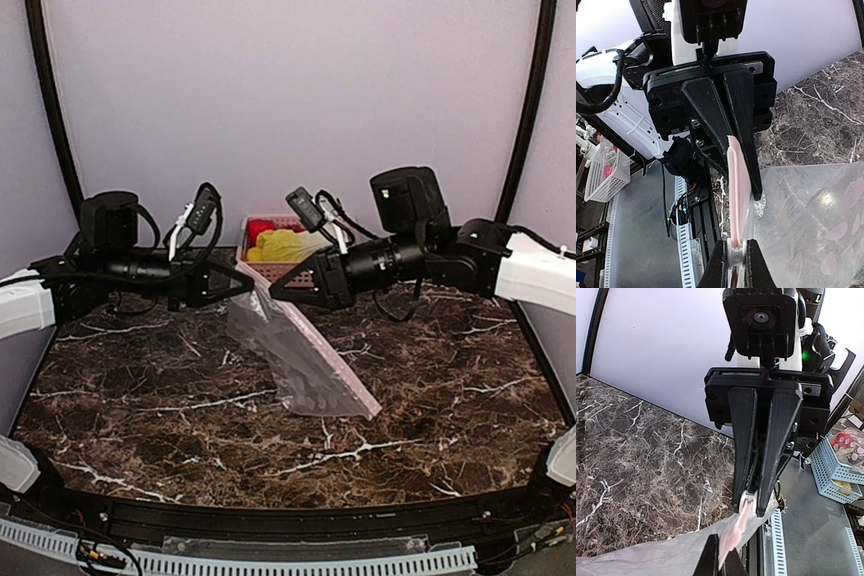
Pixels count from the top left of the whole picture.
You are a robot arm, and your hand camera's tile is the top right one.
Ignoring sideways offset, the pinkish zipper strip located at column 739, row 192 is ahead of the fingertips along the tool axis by 0.016 m.
